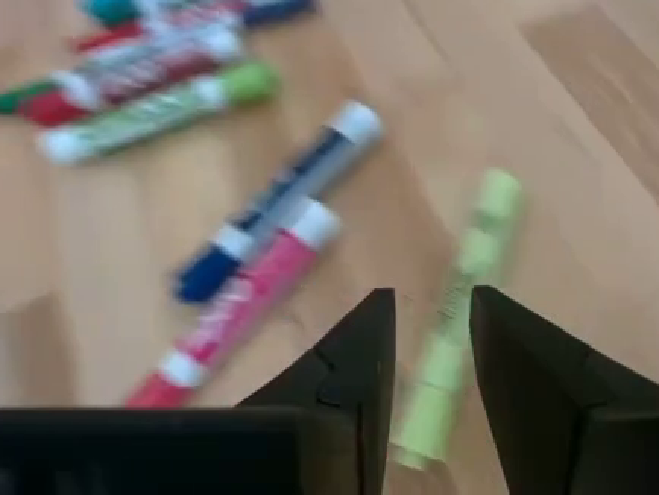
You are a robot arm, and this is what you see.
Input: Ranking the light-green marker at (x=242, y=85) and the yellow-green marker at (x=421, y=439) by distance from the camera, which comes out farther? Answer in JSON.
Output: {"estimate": "light-green marker"}
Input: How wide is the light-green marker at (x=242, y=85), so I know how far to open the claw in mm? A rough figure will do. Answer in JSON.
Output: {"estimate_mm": 20}
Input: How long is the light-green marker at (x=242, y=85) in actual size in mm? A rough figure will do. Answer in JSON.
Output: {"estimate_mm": 125}
